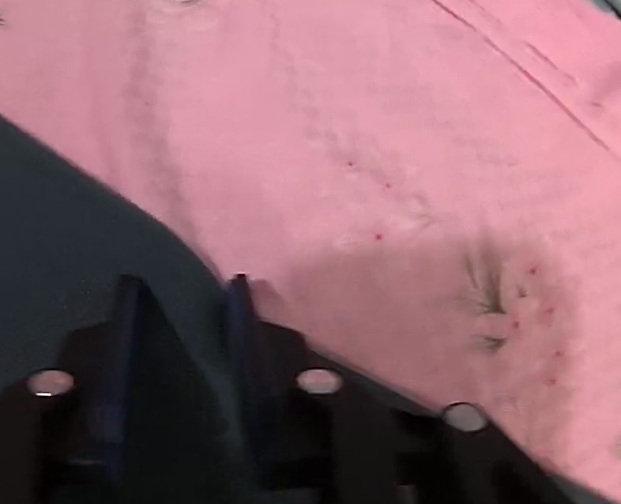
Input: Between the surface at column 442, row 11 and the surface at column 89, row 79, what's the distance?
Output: 6.3 inches.
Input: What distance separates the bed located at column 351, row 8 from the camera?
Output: 7.6 inches.
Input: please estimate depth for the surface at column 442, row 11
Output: 8.1 inches.
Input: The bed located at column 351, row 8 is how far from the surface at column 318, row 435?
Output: 7.0 inches.
